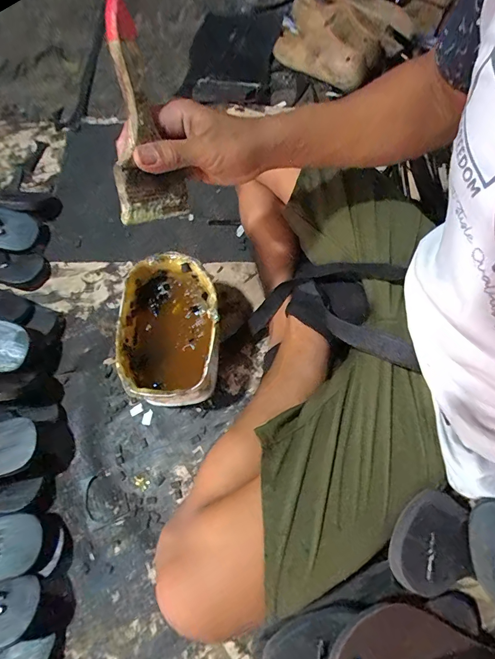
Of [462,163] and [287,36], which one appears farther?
[287,36]

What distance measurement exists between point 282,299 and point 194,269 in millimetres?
132

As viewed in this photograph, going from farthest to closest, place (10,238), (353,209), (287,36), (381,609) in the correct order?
(287,36), (10,238), (353,209), (381,609)

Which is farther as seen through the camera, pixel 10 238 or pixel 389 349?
pixel 10 238

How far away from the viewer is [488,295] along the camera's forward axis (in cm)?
24.8

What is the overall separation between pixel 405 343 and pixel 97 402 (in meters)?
0.453

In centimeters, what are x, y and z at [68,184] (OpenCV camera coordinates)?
(-35.1, -28.6, 72.2)

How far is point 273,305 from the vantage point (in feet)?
1.749

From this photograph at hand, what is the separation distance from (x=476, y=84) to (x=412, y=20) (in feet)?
2.139

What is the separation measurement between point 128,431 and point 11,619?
9.47 inches

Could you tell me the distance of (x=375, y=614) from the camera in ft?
1.228

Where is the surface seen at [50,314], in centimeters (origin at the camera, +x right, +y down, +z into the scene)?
(-32.3, -2.4, 60.5)

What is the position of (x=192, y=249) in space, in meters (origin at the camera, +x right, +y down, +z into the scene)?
(-0.097, -0.142, 0.649)

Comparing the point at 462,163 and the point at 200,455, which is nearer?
the point at 462,163

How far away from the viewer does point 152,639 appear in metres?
0.465

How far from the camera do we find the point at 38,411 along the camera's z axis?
550 mm

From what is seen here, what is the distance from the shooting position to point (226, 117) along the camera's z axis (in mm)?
333

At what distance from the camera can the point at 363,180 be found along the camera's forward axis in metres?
0.478

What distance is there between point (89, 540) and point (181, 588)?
0.241 m

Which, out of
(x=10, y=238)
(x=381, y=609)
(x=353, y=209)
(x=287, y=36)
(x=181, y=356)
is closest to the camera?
(x=381, y=609)

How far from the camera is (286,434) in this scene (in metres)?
0.388

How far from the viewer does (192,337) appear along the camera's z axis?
1.756 feet

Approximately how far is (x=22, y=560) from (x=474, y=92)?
65.7cm
